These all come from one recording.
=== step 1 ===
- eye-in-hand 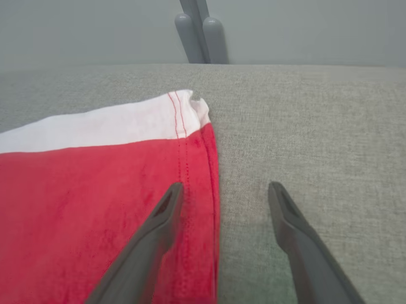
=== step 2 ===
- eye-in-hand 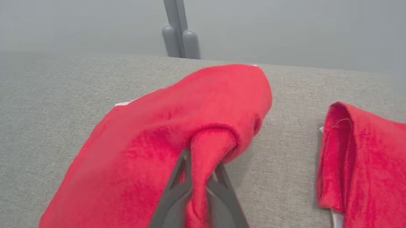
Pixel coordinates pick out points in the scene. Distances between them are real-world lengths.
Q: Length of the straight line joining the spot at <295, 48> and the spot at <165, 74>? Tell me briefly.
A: 393 millimetres
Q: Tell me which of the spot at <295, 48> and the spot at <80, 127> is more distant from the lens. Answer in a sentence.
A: The spot at <295, 48>, it's more distant.
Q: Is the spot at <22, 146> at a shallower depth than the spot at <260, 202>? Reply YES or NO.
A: NO
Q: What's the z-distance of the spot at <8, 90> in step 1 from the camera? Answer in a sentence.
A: The camera is 276 millimetres from the spot at <8, 90> in step 1.
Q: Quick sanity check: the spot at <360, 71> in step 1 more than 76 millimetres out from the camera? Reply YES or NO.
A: YES
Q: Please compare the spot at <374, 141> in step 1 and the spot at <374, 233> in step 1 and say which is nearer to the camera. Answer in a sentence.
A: It looks like the spot at <374, 233> in step 1 is nearer.
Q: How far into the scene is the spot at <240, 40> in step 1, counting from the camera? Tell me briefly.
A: Close to 458 millimetres.
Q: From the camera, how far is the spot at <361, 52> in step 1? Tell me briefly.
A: Looks like 392 millimetres.
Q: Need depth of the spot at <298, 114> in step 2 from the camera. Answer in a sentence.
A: Its depth is about 235 millimetres.
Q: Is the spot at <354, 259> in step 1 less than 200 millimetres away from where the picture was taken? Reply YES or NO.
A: YES
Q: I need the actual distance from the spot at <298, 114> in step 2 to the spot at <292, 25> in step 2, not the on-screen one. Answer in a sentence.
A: They're about 368 millimetres apart.
